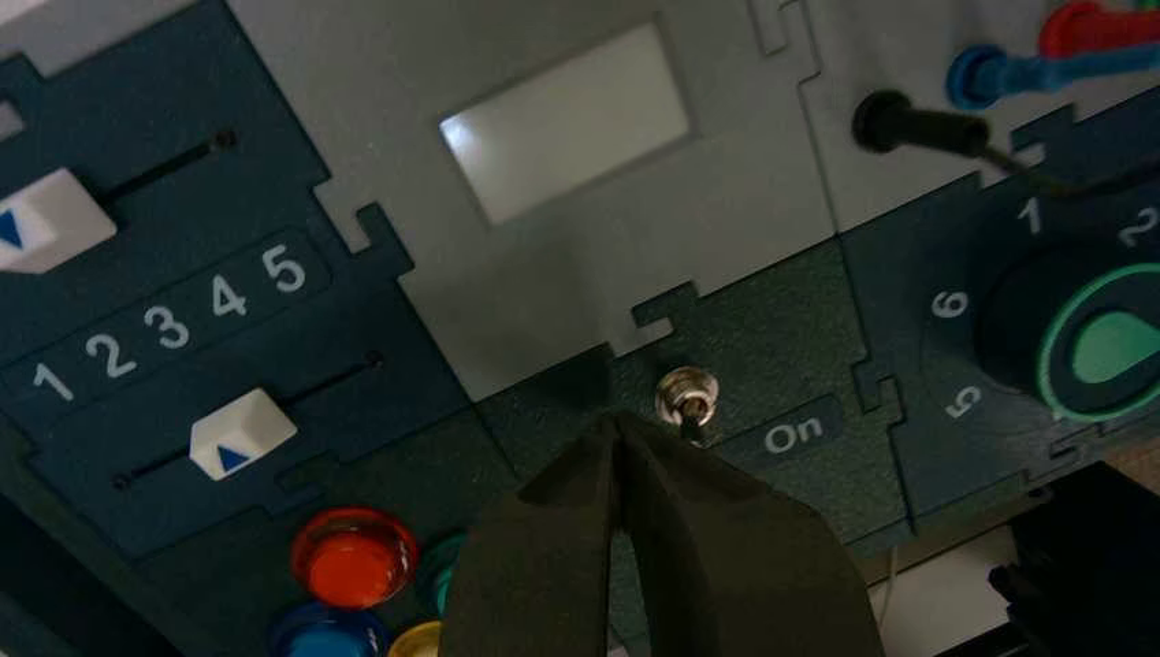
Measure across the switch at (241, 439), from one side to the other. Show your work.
Physical size ≈ 1.4 cm
Edge pixels: (223, 407), (253, 461)
Size in pixels = √((253 - 223)² + (461 - 407)²) = 62 px
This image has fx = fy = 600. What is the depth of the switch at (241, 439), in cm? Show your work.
Distance from the camera = focal length × physical size / size in pixels = 600 × 1.4 / 62 = 13.5 cm
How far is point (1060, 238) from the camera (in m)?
0.15
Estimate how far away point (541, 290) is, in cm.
14.0
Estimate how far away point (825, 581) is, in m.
0.07
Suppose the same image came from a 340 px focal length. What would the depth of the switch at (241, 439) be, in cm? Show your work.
Distance from the camera = focal length × physical size / size in pixels = 340 × 1.4 / 62 = 7.7 cm
